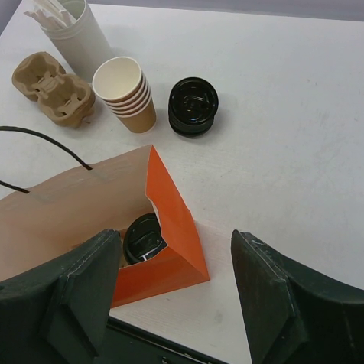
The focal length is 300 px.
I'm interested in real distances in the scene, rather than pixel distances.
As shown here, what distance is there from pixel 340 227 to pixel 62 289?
503 mm

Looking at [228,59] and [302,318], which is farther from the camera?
[228,59]

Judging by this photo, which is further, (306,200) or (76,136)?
(76,136)

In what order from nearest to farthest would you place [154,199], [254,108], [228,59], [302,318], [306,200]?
[302,318]
[154,199]
[306,200]
[254,108]
[228,59]

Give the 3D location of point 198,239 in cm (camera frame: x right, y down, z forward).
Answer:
(2.6, 9.2, 48.0)

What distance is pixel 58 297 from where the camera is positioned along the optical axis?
0.071 metres

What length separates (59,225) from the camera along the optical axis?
0.390 m

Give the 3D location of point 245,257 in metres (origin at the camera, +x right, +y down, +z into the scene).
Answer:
(0.024, 0.028, 0.114)

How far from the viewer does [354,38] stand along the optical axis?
23.59 inches

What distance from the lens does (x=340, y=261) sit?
46.9 cm

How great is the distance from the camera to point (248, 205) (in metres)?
0.523

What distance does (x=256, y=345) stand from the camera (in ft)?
0.325

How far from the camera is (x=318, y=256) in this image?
1.565 feet

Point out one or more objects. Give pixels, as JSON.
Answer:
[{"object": "bag", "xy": [177, 228]}]

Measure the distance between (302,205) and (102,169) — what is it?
1.144 ft

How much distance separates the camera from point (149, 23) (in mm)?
711

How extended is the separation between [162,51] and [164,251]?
0.549m

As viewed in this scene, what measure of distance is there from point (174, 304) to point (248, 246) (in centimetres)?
41.8
